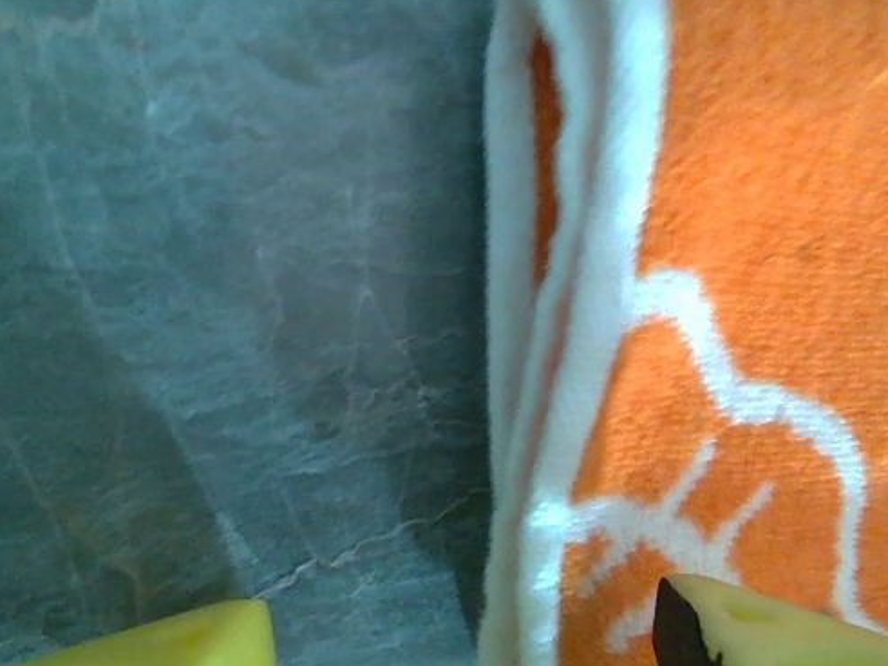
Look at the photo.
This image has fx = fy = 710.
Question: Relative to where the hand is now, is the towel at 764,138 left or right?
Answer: Hmm, right.

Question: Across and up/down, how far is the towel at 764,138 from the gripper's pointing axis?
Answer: Move 39 millimeters to the right and 57 millimeters up.

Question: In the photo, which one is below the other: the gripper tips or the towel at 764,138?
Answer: The gripper tips appear below the towel at 764,138 in the photo.

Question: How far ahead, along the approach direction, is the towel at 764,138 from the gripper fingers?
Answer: Roughly 27 millimeters.

